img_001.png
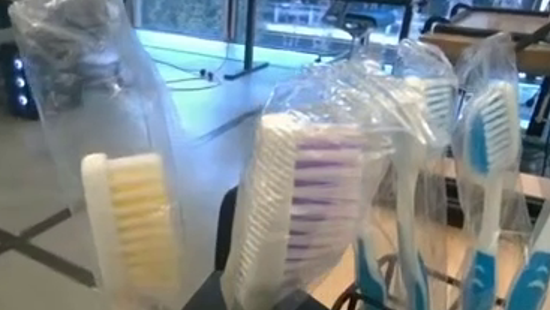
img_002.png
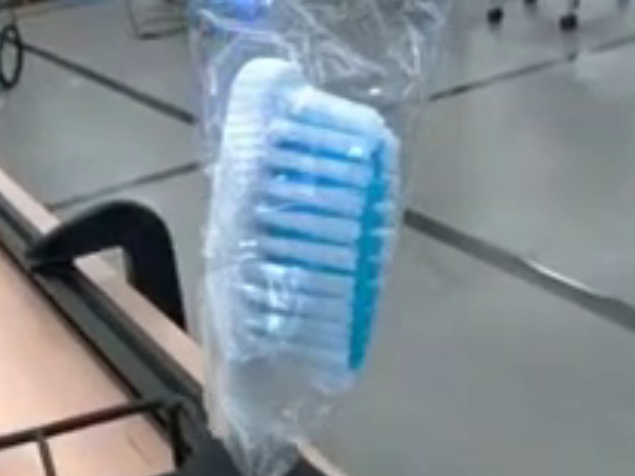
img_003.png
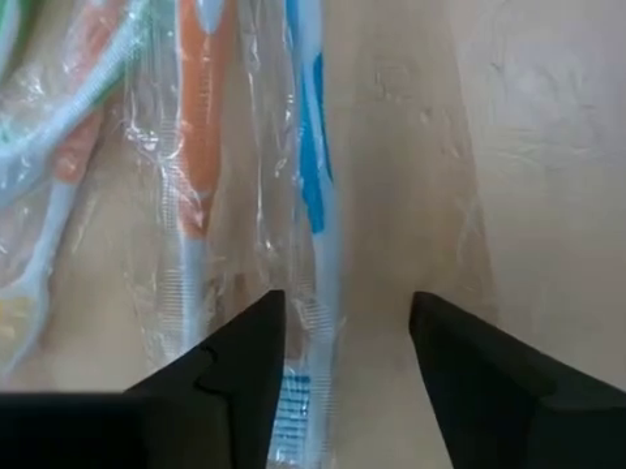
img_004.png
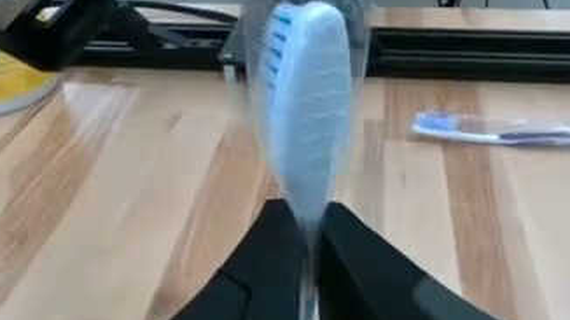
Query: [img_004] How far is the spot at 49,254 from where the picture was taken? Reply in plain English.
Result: In camera coordinates, the spot at 49,254 has a depth of 36.1 cm.
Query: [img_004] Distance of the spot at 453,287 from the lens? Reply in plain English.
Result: The estimated depth of the spot at 453,287 from the camera is 33.6 cm.
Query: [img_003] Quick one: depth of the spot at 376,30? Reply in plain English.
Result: The depth of the spot at 376,30 is 10.0 cm.
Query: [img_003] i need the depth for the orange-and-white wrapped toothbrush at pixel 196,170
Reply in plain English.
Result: The camera is separated from the orange-and-white wrapped toothbrush at pixel 196,170 by 10.8 cm.
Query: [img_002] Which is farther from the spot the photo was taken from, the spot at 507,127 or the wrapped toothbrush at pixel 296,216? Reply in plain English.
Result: Comparing the spot at 507,127 with the wrapped toothbrush at pixel 296,216, the object at greater depth is the spot at 507,127.
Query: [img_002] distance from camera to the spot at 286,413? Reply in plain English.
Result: By my estimate, the spot at 286,413 is 9.6 cm from the camera.
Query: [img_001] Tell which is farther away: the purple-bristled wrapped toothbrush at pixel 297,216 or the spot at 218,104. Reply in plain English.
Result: Of the purple-bristled wrapped toothbrush at pixel 297,216 and the spot at 218,104, the more remote from the camera is the spot at 218,104.
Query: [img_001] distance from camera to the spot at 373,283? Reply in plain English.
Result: In camera coordinates, the spot at 373,283 has a depth of 19.1 cm.
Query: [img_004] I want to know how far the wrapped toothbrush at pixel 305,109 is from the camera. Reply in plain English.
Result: The distance between the lens and the wrapped toothbrush at pixel 305,109 is 9.2 cm.
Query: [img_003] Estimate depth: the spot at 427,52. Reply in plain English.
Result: Relative to the camera, the spot at 427,52 sits at a depth of 9.8 cm.
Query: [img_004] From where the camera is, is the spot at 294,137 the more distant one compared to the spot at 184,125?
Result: No
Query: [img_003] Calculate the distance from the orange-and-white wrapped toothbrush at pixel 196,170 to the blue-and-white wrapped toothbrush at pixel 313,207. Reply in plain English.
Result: The segment joining the orange-and-white wrapped toothbrush at pixel 196,170 and the blue-and-white wrapped toothbrush at pixel 313,207 has a length of 3.2 cm.
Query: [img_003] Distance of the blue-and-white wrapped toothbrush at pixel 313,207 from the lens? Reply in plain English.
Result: The z-distance from the camera to the blue-and-white wrapped toothbrush at pixel 313,207 is 10.9 cm.
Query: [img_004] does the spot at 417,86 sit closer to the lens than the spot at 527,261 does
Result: No
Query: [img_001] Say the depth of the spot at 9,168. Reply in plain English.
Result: The depth of the spot at 9,168 is 240.9 cm.
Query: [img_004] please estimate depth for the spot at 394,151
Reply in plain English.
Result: The picture puts the spot at 394,151 at a depth of 44.5 cm.
